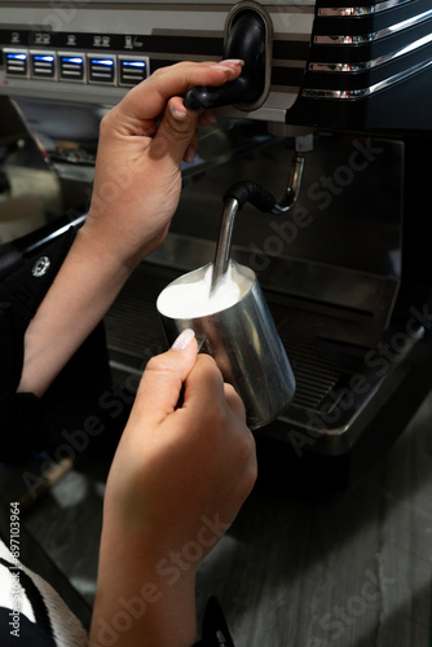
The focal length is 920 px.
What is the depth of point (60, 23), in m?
0.984
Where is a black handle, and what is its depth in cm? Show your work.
Location: (251, 71)
Endpoints: (216, 106), (263, 20)
Size in pixels = √((263 − 216)² + (106 − 20)²) = 98 px
Actual size ≈ 9.0 cm
Distance from the camera = focal length × actual size / size in pixels = 920 × 9.0 / 98 = 84.5 cm
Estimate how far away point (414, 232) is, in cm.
116.3
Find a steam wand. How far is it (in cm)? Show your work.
Location: (258, 202)
Endpoints: (211, 293), (302, 155)
Size in pixels = √((302 − 211)² + (293 − 155)²) = 165 px
Actual size ≈ 14.5 cm
Distance from the camera = focal length × actual size / size in pixels = 920 × 14.5 / 165 = 80.8 cm
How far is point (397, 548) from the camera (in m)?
1.198
